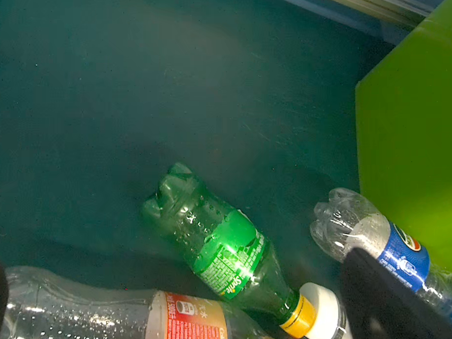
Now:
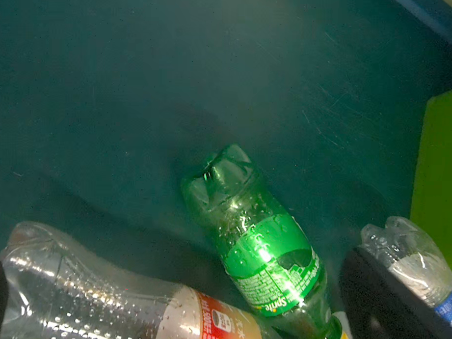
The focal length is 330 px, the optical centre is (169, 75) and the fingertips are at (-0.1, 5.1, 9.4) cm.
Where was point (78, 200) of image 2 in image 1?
[55, 242]
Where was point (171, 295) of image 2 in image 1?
[149, 301]
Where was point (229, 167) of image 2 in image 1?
[174, 181]
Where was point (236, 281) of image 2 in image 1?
[200, 276]
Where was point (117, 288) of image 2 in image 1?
[99, 305]
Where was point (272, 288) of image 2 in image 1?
[226, 271]
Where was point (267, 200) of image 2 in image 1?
[209, 200]
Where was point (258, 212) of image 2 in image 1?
[202, 211]
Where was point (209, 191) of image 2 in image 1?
[160, 205]
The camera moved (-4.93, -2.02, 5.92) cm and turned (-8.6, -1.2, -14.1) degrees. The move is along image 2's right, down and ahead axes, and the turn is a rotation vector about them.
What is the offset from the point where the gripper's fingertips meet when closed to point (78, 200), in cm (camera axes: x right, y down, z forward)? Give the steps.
Match in image 1: (55, 242)
Lens distortion: small, but non-square pixels can throw off triangulation
Depth: about 24.0 cm
Right of the camera: about -6.6 cm
Down from the camera: about 8.4 cm
From the fingertips = (right, down, depth) - fingertips = (-6.6, 8.4, 24.0) - (-0.1, 5.1, 9.4) = (-6.5, 3.3, 14.6) cm
If I closed now, would that point be between the fingertips? no
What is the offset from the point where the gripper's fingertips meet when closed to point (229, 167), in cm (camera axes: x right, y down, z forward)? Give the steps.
Match in image 1: (174, 181)
Lens distortion: small
Without the rotation = (174, 181) rotated by (8.6, 1.2, 14.1) degrees = (161, 128)
Shift in x = 161 - 229 = -68 px
Pixels from centre = 161 - 169 = -8 px
Depth = (focal length * move right - pixels from centre * move ahead) / shift = (330 * (-4.93) - (-8) * 5.92) / (-68) = (-1626.9 - (-47.36)) / (-68) = -1579.54 / (-68) = 23.2 cm
Right of the camera: about 4.3 cm
Down from the camera: about 6.0 cm
From the fingertips = (right, down, depth) - fingertips = (4.3, 6.0, 23.2) - (-0.1, 5.1, 9.4) = (4.4, 0.9, 13.8) cm
If I closed now, would that point be between the fingertips? no
